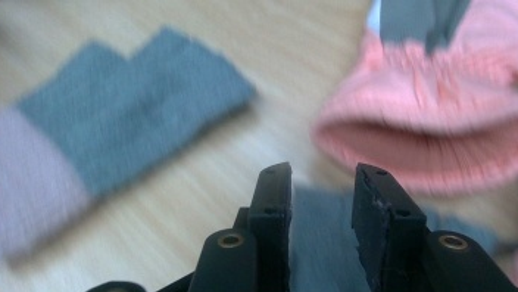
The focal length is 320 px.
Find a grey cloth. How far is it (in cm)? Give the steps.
Position in the image: (420, 19)
Endpoints: (381, 26), (456, 26)
Span in the image = 456 - 381 = 75 px
True span: about 3.9 cm
Distance from the camera = focal length * true span / span in the image = 320 * 3.9 / 75 = 16.6 cm
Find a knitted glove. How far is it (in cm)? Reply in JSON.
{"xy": [71, 143], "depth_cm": 16.3}
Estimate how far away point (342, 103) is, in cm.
14.9
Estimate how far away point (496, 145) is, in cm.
14.2
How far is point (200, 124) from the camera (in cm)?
17.2
